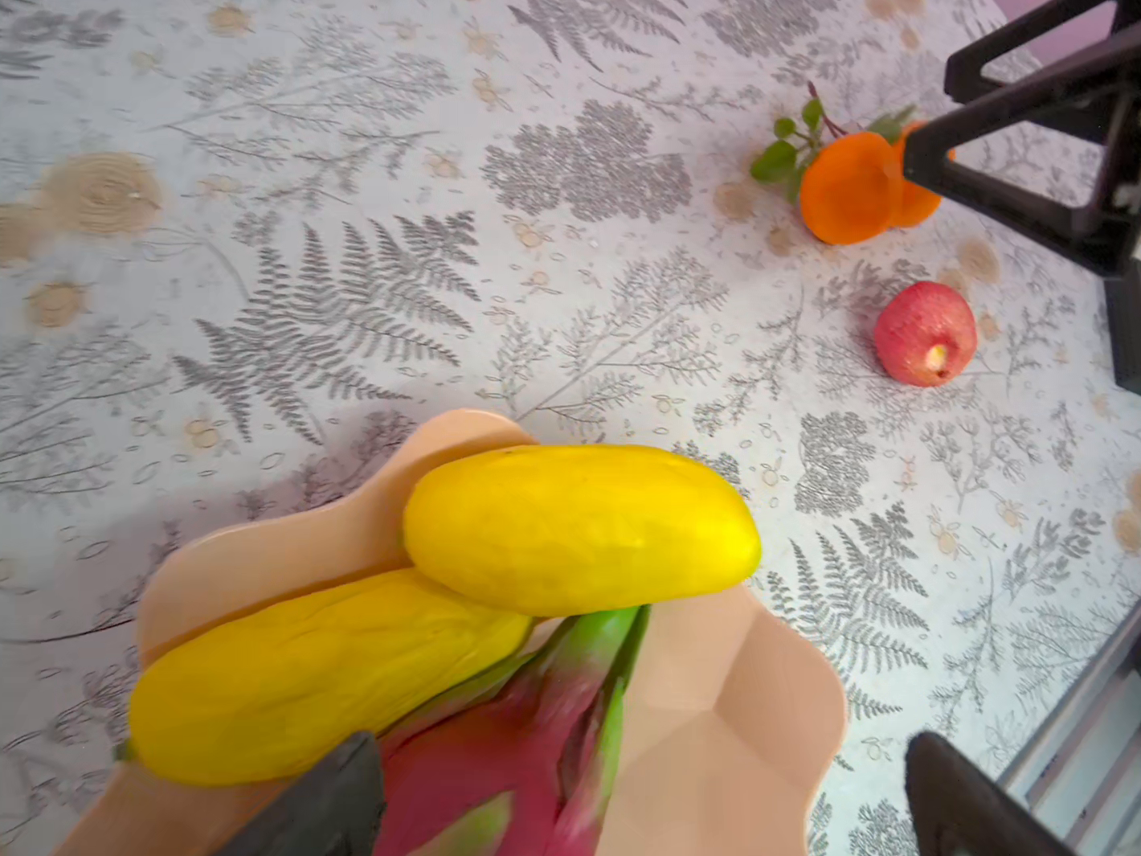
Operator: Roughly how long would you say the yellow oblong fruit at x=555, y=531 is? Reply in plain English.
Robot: Physically, the yellow oblong fruit at x=555, y=531 is about 11.9 cm in length.
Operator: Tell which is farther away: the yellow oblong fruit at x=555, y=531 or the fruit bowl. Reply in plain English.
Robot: When the yellow oblong fruit at x=555, y=531 and the fruit bowl are compared by camera distance, the farther is the fruit bowl.
